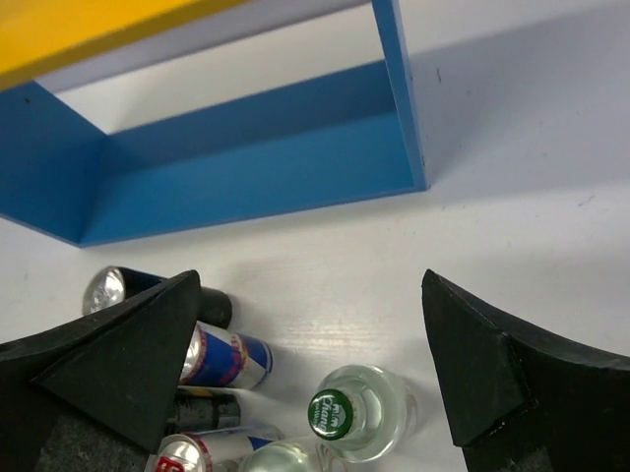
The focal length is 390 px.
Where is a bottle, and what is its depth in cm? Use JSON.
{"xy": [364, 407], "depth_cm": 23.2}
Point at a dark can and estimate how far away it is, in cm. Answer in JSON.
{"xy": [200, 408], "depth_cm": 34.3}
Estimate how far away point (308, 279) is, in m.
0.436
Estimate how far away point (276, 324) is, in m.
0.428
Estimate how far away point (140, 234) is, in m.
0.536
